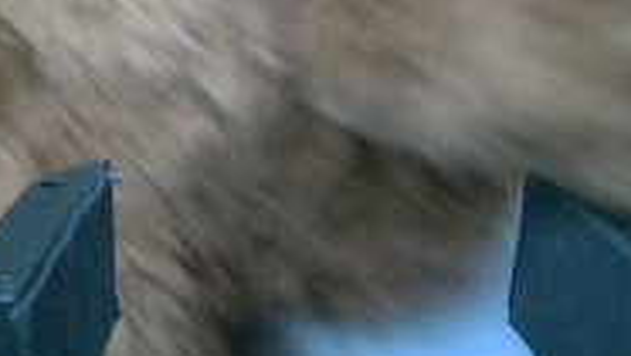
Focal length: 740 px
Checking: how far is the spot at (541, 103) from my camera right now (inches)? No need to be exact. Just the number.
3
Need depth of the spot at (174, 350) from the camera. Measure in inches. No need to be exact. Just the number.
6
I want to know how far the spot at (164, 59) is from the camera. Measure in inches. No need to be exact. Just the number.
6
